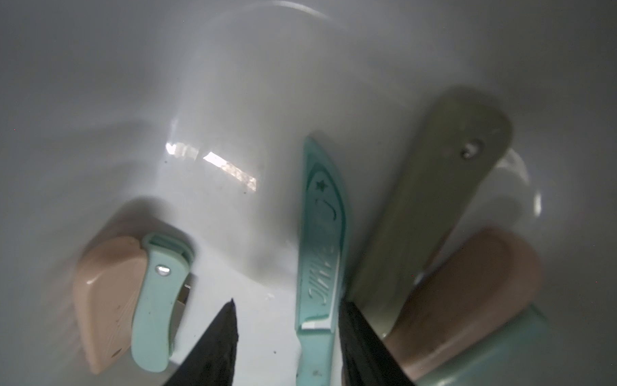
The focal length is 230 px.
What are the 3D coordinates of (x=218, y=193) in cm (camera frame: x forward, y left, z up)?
(8.4, 3.4, 0.0)

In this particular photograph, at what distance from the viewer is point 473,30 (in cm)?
5.7

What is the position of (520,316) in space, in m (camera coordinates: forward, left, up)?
(0.079, -0.067, -0.037)

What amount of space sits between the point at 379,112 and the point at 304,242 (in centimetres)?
4.8

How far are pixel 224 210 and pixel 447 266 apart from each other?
85 millimetres

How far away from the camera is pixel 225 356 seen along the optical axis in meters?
0.08

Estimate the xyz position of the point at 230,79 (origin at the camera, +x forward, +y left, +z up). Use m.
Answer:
(0.066, 0.023, 0.031)

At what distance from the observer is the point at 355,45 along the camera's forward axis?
61 millimetres

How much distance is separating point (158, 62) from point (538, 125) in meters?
0.11

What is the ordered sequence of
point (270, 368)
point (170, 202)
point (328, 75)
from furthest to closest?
point (270, 368) → point (170, 202) → point (328, 75)

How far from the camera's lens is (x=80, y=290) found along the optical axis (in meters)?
0.08

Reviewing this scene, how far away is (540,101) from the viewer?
2.50 inches

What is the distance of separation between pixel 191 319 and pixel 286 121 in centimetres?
11.0

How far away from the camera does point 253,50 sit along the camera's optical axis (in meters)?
0.06

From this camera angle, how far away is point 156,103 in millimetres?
69

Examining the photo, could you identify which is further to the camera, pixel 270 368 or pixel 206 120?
pixel 270 368

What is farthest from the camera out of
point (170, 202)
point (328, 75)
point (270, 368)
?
point (270, 368)

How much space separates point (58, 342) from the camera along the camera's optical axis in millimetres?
87

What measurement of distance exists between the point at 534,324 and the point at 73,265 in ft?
0.51

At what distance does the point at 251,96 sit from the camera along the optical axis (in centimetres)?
6.8

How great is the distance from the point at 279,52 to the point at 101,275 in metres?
0.09

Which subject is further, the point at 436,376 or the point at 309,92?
the point at 436,376

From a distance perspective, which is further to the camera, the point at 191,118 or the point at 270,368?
the point at 270,368
